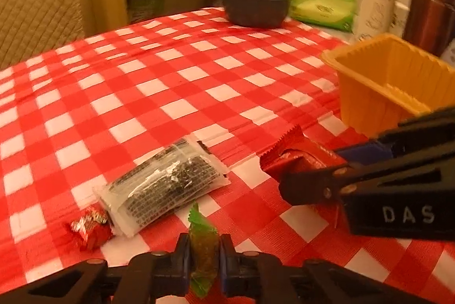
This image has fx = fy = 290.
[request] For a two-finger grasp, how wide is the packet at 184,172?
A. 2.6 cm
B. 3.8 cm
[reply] B
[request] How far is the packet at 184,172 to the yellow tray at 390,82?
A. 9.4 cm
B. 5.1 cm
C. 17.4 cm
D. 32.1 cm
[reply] D
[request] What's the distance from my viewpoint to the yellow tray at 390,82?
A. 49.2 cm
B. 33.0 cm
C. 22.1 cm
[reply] B
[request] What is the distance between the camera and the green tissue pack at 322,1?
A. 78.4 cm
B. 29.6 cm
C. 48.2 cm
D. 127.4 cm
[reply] C
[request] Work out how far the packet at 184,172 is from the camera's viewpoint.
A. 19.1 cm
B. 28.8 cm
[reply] A
